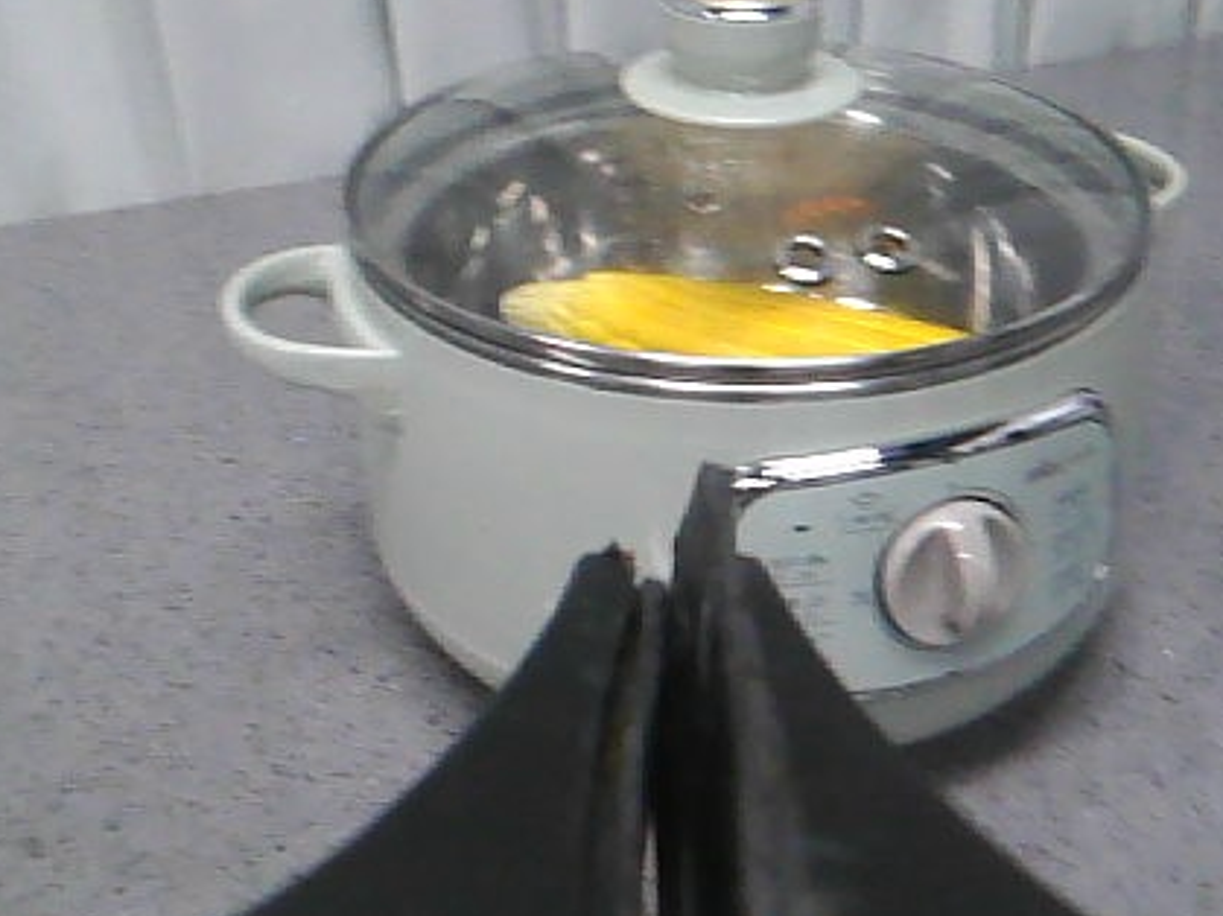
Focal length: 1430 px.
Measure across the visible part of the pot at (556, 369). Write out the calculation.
Real size ~ 24.9 cm
Opposite edges: (259, 259), (1131, 419)
Size in the image = sqrt((1131 - 259)**2 + (419 - 259)**2) = 887 px
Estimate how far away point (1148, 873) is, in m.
0.37
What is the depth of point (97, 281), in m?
0.68
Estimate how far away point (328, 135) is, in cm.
77.8
